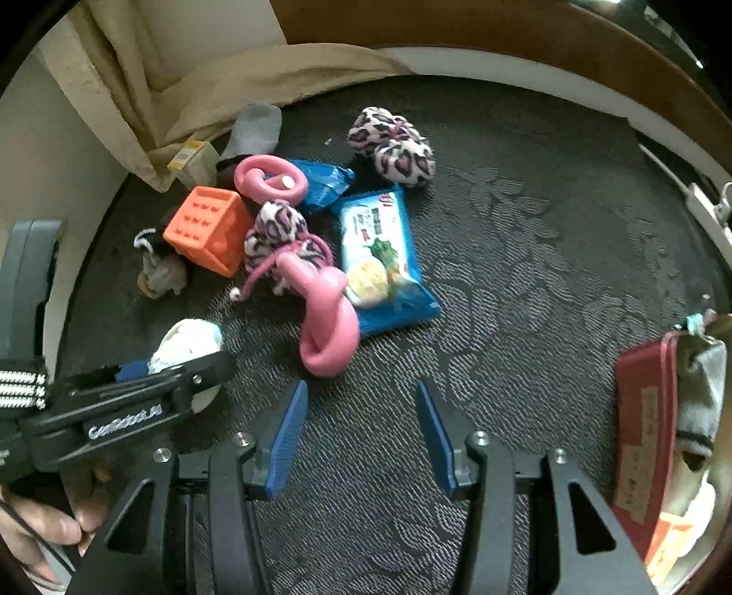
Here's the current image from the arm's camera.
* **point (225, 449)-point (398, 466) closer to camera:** point (225, 449)
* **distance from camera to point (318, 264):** 178 millimeters
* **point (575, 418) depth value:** 137 millimeters
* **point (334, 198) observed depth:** 199 millimeters
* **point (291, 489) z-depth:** 153 millimeters
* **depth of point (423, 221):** 200 millimeters
